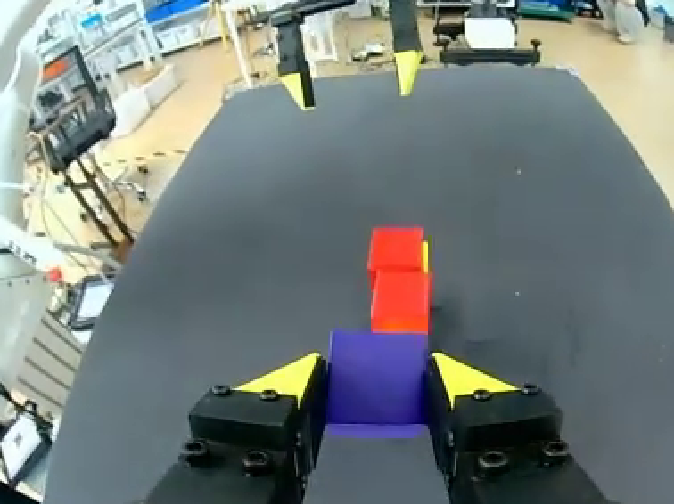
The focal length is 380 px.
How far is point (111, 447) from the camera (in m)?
0.23
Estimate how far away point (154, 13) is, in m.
3.36
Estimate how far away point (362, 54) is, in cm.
279.9
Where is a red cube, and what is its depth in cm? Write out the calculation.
Pixel: (396, 244)
Edge pixels: (368, 258), (421, 258)
Span in the image = 421 − 368 = 53 px
Physical span ≈ 3.1 cm
Distance from the camera = focal length × physical span / span in the image = 380 × 3.1 / 53 = 22.2 cm
